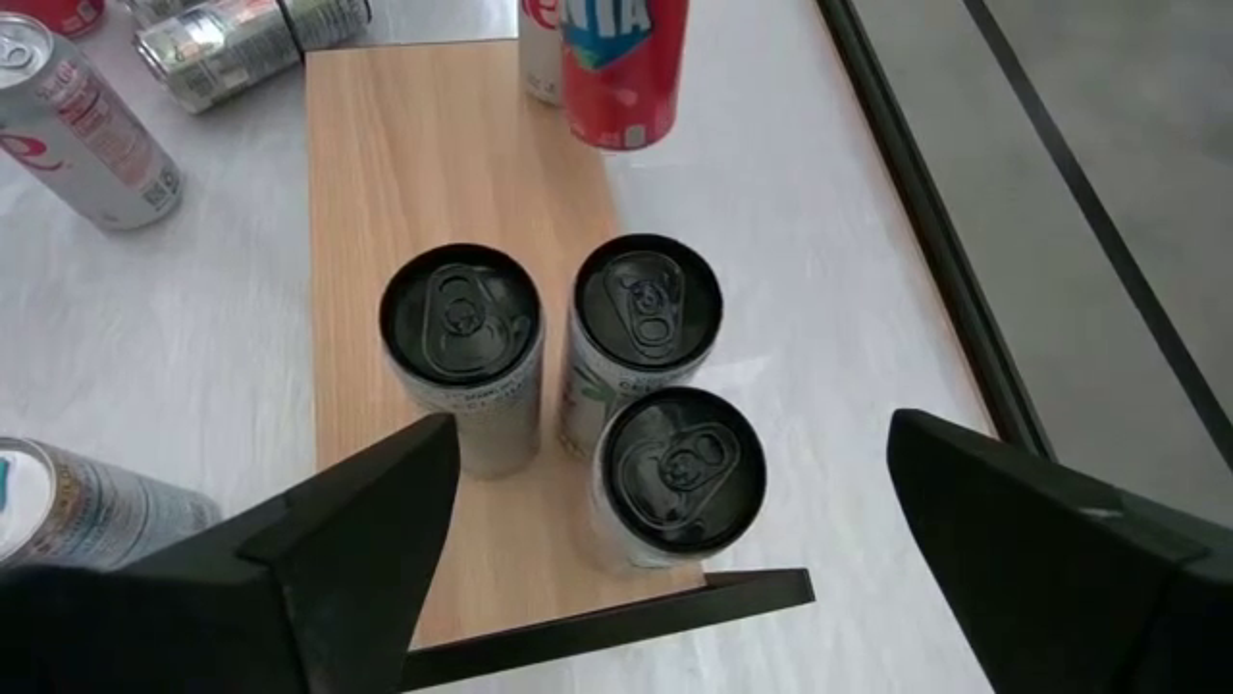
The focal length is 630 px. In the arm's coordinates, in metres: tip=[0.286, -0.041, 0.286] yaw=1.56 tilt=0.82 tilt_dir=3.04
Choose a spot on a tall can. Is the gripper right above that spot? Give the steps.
Tall can: at (74, 135)
Spot straight below the gripper: (617, 543)
Gap right in the image ≈ -0.297 m
Gap up in the image ≈ 0.223 m
Image right, in the arm's axes = (cos(yaw), sin(yaw)) = (cos(1.56), sin(1.56)) = (0.011, 1.000)
Image up, in the arm's axes = (-sin(yaw), cos(yaw)) = (-1.000, 0.011)
Move = gap right × image right + gap up × image up = -0.297 × (0.011, 1.000) + 0.223 × (-1.000, 0.011) = (-0.226, -0.295) m
Goal = tip + move = (0.286, -0.041) + (-0.226, -0.295) = (0.060, -0.336) m
Length of the move = √((-0.226)² + (-0.295)²) = 0.372 m
Lined up (within 0.02 m)? 0.372 ≥ 0.02, so no
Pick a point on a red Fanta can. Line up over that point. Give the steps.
Red Fanta can: at (623, 35)
Spot straight below the gripper: (617, 543)
Gap right in the image ≈ 0.001 m
Gap up in the image ≈ 0.228 m
Image right, in the arm's axes = (cos(yaw), sin(yaw)) = (cos(1.56), sin(1.56)) = (0.011, 1.000)
Image up, in the arm's axes = (-sin(yaw), cos(yaw)) = (-1.000, 0.011)
Move = gap right × image right + gap up × image up = 0.001 × (0.011, 1.000) + 0.228 × (-1.000, 0.011) = (-0.228, 0.004) m
Goal = tip + move = (0.286, -0.041) + (-0.228, 0.004) = (0.058, -0.037) m
Length of the move = √((-0.228)² + 0.004²) = 0.228 m
Lined up before the move (within 0.02 m)? 0.228 ≥ 0.02, so no
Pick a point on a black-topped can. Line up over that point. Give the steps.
Black-topped can: at (459, 301)
Spot straight below the gripper: (617, 543)
Gap right in the image ≈ -0.057 m
Gap up in the image ≈ 0.077 m
Image right, in the arm's axes = (cos(yaw), sin(yaw)) = (cos(1.56), sin(1.56)) = (0.011, 1.000)
Image up, in the arm's axes = (-sin(yaw), cos(yaw)) = (-1.000, 0.011)
Move = gap right × image right + gap up × image up = -0.057 × (0.011, 1.000) + 0.077 × (-1.000, 0.011) = (-0.078, -0.056) m
Goal = tip + move = (0.286, -0.041) + (-0.078, -0.056) = (0.208, -0.097) m
Length of the move = √((-0.078)² + (-0.056)²) = 0.096 m
Lined up before the move (within 0.02 m)? 0.096 ≥ 0.02, so no
